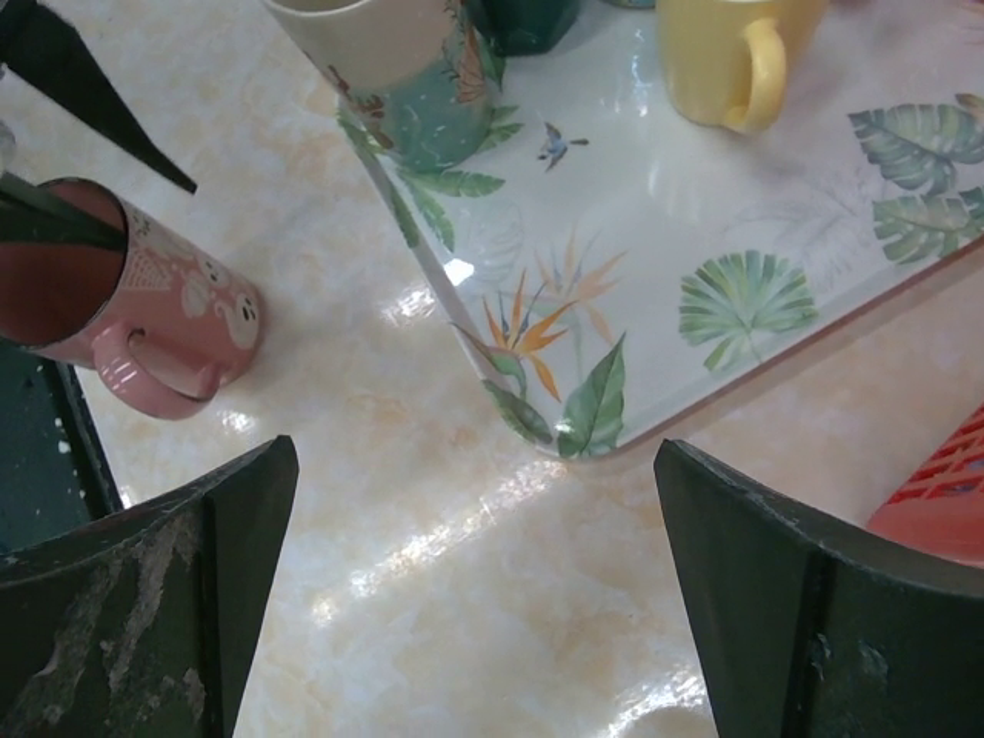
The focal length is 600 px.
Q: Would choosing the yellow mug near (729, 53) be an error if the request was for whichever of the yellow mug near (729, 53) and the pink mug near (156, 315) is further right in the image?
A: no
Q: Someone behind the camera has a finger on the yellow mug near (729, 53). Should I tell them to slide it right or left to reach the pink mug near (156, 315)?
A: left
